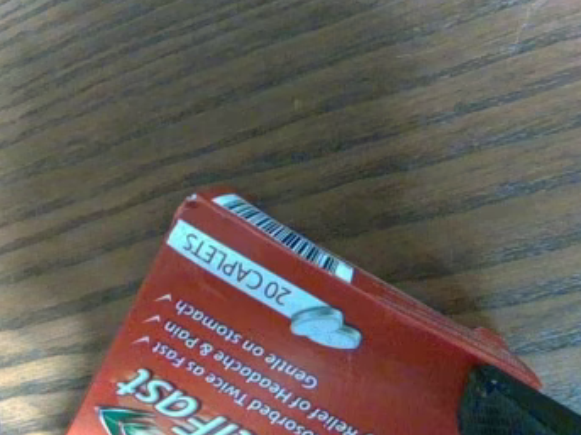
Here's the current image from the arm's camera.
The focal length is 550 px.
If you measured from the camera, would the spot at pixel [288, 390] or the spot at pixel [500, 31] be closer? The spot at pixel [288, 390] sits closer.
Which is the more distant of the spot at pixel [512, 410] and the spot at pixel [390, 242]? That's the spot at pixel [390, 242].
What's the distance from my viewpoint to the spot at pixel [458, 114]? Roughly 126mm.
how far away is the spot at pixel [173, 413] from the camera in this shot Depth: 106mm.
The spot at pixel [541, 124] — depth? The depth is 124mm.
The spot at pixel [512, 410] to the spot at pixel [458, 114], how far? The distance is about 65mm.
